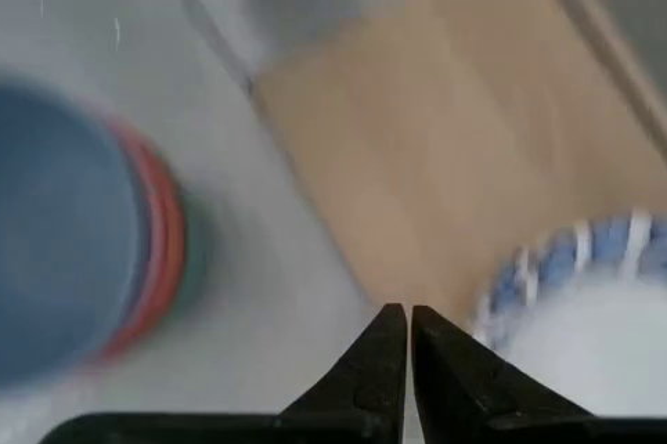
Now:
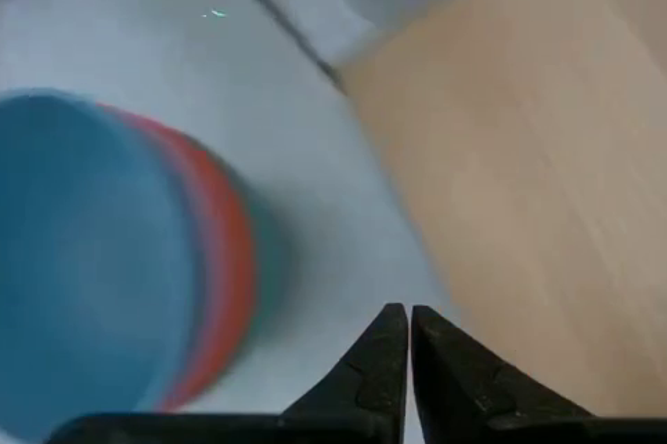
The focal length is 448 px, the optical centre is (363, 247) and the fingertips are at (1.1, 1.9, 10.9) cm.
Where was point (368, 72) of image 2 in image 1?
[278, 87]
